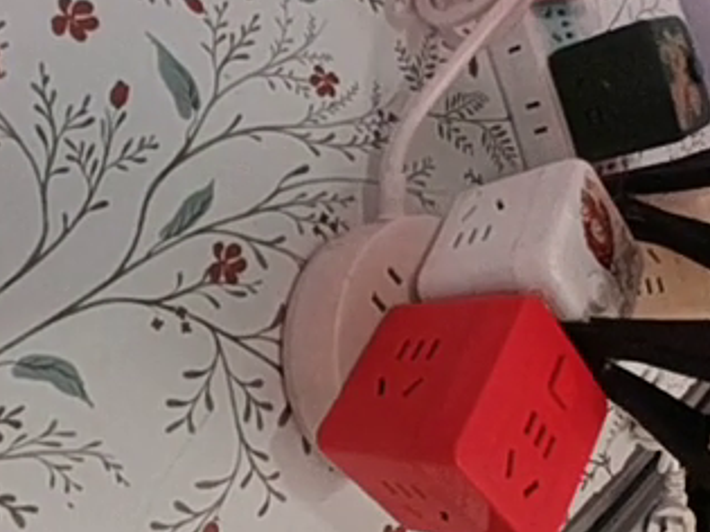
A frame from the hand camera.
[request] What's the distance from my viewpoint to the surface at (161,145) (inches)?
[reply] ~10 inches
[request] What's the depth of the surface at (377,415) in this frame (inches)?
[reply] ~9 inches
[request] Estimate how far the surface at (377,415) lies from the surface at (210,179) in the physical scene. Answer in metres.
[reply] ~0.10 metres
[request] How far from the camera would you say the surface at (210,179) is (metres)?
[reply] ~0.26 metres
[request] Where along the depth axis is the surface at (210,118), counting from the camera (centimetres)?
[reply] ~26 centimetres
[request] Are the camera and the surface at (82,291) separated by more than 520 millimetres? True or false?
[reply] False
